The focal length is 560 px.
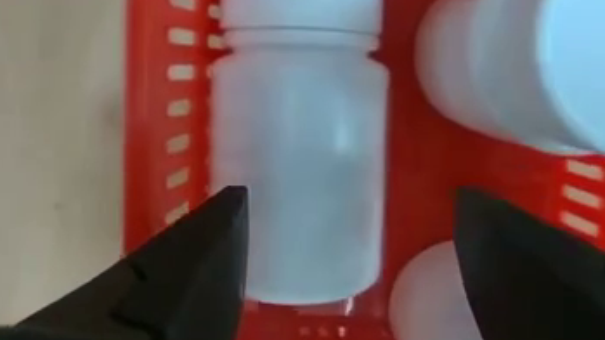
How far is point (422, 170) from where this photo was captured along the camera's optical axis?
0.511 feet

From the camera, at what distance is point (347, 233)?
122 mm

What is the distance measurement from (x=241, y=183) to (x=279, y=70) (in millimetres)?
25

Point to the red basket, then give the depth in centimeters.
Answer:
(163, 18), 10.0 centimeters

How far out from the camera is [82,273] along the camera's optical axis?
0.546 feet

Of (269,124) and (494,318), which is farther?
(269,124)

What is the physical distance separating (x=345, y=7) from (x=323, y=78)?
0.050 ft

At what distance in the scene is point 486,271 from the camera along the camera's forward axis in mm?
94

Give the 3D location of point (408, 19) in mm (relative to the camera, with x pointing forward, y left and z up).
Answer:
(148, -28, 40)

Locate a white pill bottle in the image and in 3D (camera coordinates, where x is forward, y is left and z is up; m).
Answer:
(300, 141), at (0.116, 0.000, 0.006)

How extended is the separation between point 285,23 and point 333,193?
3.6cm

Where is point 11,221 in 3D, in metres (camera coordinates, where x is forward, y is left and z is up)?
(0.160, 0.082, -0.014)

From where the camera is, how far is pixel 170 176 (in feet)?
0.355

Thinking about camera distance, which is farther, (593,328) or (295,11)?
(295,11)

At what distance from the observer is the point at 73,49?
149 mm

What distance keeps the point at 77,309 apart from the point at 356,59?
0.075 m

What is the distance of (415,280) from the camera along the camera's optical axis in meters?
0.153

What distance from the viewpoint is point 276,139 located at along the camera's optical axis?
0.116 meters

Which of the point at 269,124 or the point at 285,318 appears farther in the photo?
the point at 285,318
